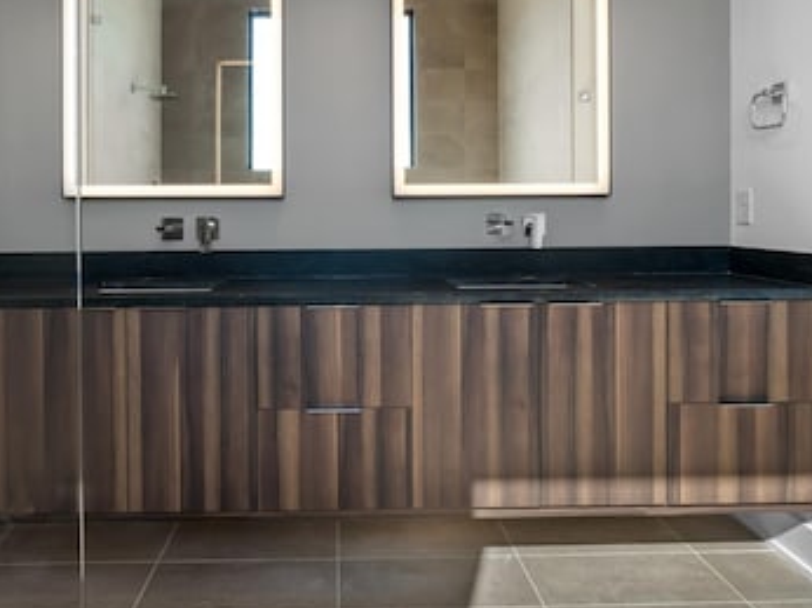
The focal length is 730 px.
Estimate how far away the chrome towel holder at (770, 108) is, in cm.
221.3
